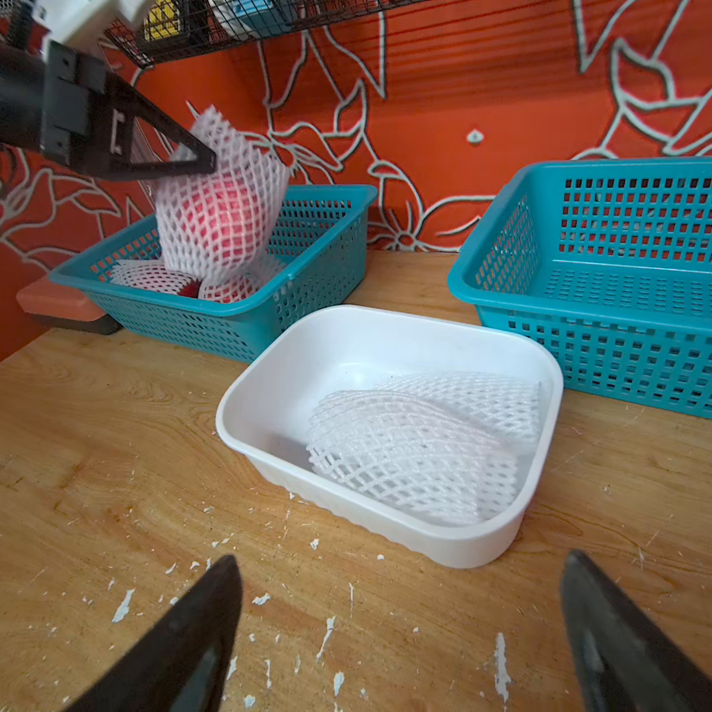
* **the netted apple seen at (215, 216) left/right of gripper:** left
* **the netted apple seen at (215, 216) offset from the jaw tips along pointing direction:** 300 mm
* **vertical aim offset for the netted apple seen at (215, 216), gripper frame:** up by 26 mm
